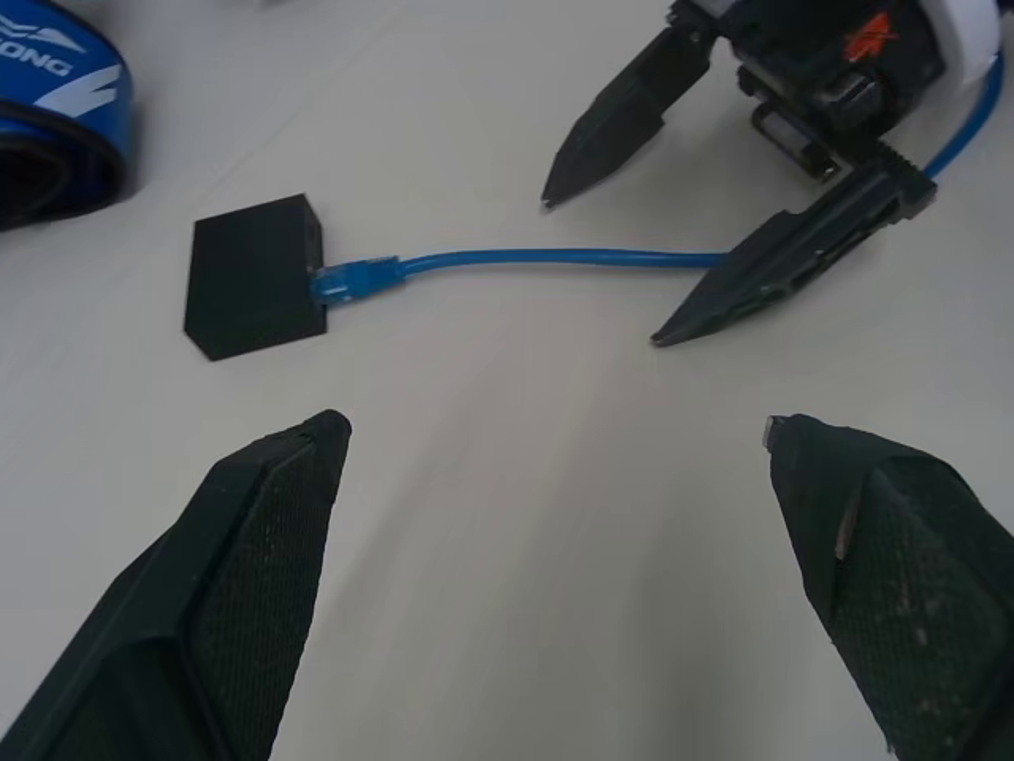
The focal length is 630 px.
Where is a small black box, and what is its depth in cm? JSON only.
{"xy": [259, 254], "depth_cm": 23.0}
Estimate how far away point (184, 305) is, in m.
0.24
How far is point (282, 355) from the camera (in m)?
0.22
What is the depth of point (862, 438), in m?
0.08
